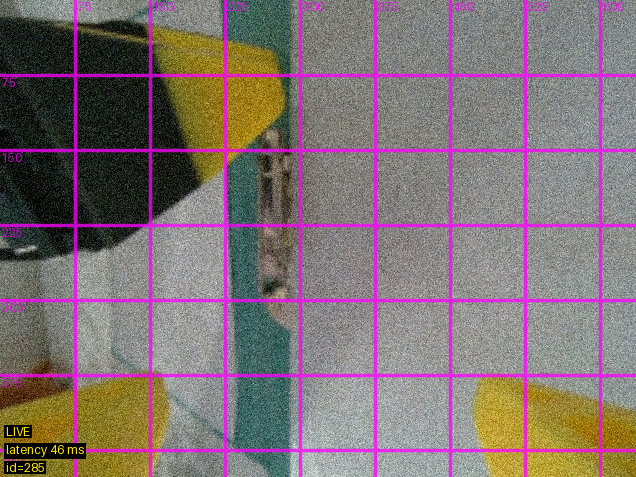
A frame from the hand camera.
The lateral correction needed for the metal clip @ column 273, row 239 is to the left.
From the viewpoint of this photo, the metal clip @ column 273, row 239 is 8.1 inches away.
